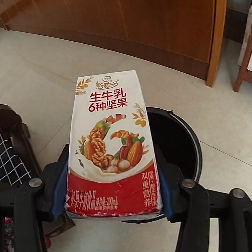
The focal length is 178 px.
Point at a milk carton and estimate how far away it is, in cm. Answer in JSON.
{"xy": [113, 143], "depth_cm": 10.0}
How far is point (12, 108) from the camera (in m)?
0.893
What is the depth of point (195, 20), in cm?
50.5
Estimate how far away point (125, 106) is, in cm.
11.6
